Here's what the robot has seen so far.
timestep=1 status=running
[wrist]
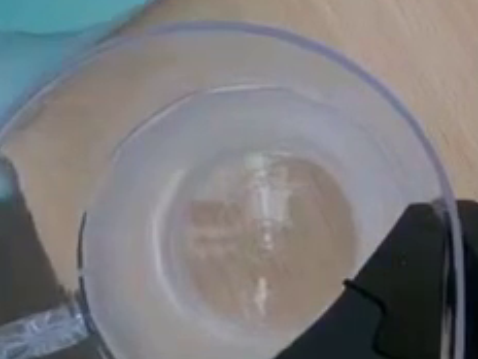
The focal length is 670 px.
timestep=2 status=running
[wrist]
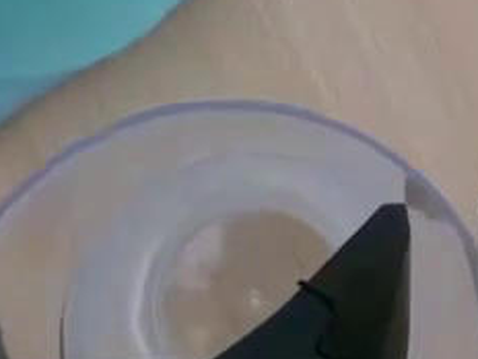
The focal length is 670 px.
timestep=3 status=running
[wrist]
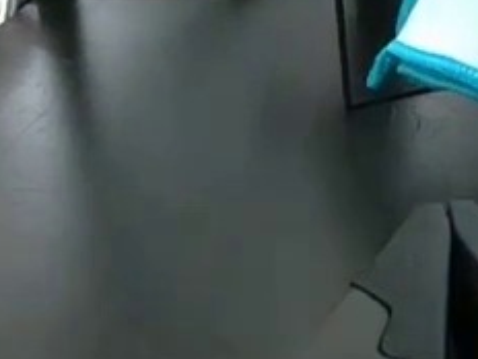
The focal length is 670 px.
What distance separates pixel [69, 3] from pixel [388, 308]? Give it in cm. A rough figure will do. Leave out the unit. 71
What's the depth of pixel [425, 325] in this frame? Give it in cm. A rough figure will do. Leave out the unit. 6
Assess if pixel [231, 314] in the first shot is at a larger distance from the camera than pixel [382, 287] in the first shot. Yes
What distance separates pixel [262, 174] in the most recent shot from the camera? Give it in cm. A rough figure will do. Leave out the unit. 41
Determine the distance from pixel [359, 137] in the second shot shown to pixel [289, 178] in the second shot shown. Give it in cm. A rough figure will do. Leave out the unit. 2
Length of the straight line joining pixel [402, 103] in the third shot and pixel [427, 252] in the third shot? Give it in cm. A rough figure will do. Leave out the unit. 39
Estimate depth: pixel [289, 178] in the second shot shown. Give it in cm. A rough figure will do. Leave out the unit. 16
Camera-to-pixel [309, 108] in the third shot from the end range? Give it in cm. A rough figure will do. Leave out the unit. 16
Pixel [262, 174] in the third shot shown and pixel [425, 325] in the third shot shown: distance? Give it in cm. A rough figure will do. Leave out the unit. 34
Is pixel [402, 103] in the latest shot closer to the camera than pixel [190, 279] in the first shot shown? No
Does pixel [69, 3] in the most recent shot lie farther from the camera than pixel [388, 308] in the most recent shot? Yes
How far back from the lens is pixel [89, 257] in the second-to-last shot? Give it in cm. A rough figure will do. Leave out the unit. 16
